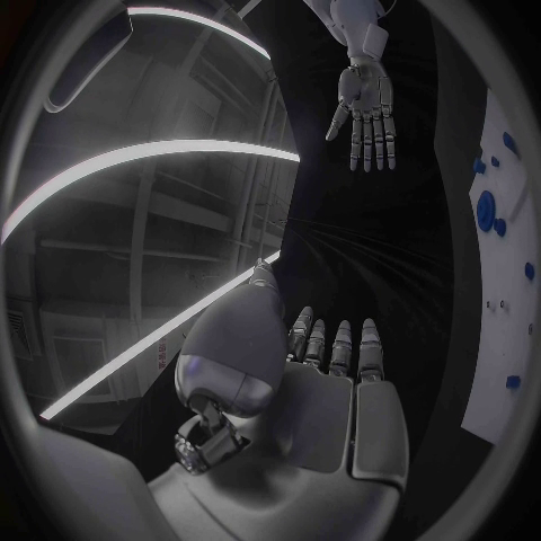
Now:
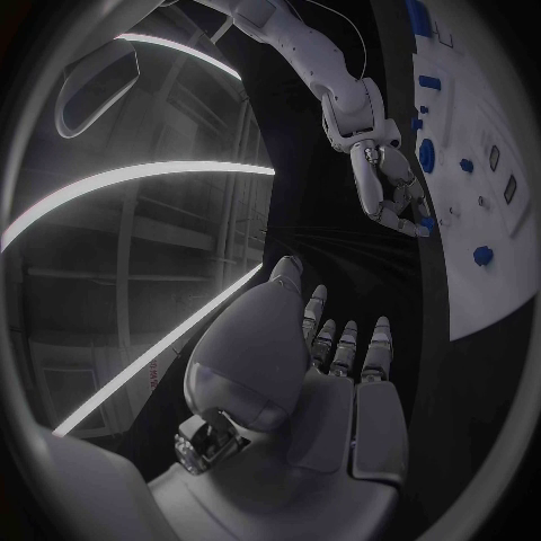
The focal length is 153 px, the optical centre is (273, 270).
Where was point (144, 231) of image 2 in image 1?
[161, 208]
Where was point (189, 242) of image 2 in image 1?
[206, 222]
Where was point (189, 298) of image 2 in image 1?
[203, 276]
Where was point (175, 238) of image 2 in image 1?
[192, 216]
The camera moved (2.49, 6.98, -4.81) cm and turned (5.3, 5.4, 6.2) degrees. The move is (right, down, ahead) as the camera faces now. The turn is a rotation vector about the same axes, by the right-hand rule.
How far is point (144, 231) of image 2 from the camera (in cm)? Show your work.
Same point in image 1: (161, 208)
Lens distortion: too large to triangulate
Depth by eye ≈ 146.6 cm
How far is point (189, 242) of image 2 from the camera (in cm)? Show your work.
Same point in image 1: (206, 222)
Lens distortion: too large to triangulate
Depth by eye ≈ 192.3 cm
